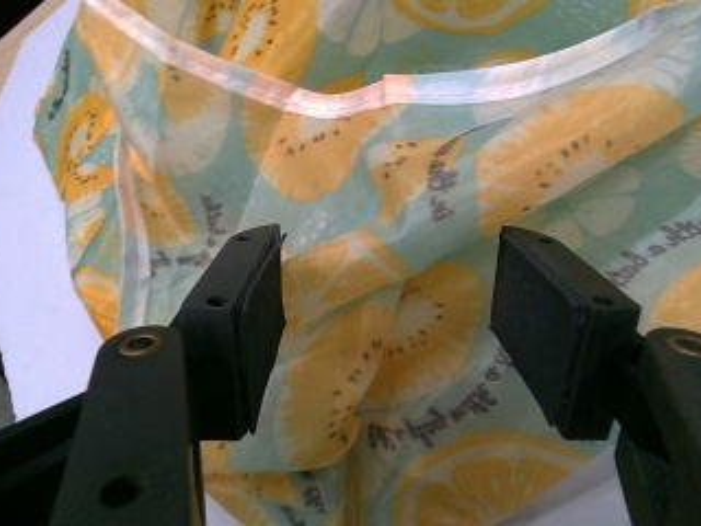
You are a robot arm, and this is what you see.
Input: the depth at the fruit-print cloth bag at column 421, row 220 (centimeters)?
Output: 11 cm
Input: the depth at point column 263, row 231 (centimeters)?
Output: 10 cm
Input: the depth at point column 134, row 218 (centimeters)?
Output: 14 cm
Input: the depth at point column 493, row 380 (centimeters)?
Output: 11 cm
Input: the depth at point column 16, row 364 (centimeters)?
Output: 21 cm
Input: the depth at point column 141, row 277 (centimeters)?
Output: 14 cm
